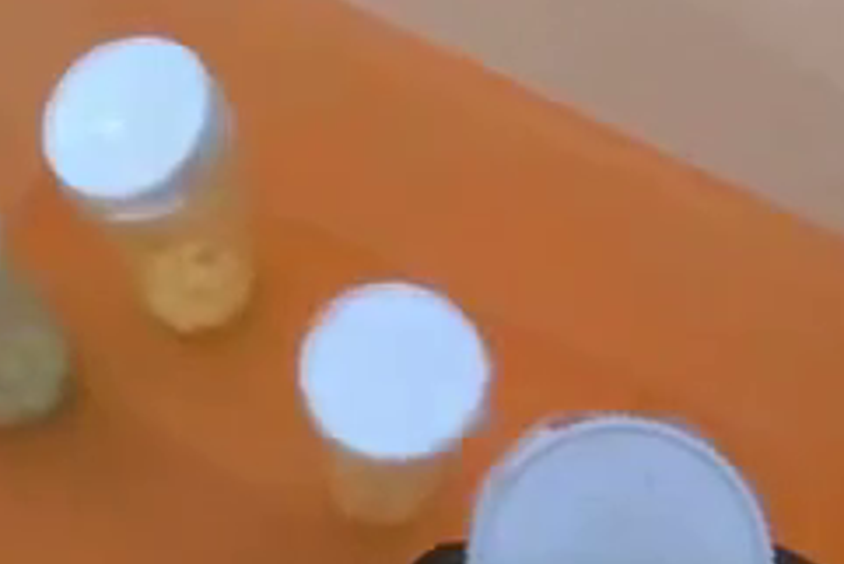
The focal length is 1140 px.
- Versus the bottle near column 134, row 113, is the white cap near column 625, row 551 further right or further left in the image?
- Right.
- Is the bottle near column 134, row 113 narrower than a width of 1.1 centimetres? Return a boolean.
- False
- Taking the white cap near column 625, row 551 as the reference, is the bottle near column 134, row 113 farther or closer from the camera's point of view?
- Farther.
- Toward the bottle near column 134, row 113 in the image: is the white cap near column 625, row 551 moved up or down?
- Up.
